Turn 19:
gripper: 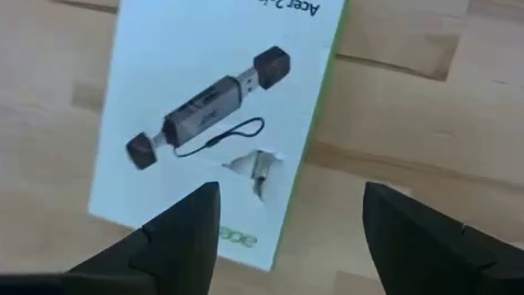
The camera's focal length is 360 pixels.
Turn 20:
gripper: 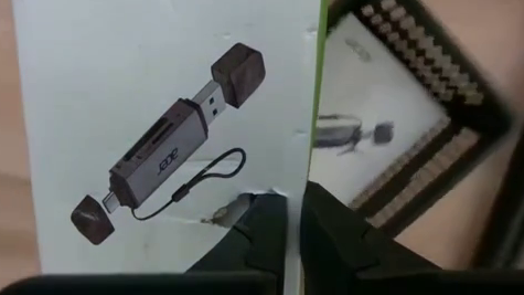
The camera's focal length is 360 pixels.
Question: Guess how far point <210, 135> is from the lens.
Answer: about 3.7 inches

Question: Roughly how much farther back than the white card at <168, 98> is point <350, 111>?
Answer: about 5.0 inches

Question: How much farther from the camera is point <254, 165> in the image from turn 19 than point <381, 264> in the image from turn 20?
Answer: 3.2 inches

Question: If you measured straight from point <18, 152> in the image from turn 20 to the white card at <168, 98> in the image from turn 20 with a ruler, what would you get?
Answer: about 7.9 inches

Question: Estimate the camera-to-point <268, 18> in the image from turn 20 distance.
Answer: about 3.4 inches

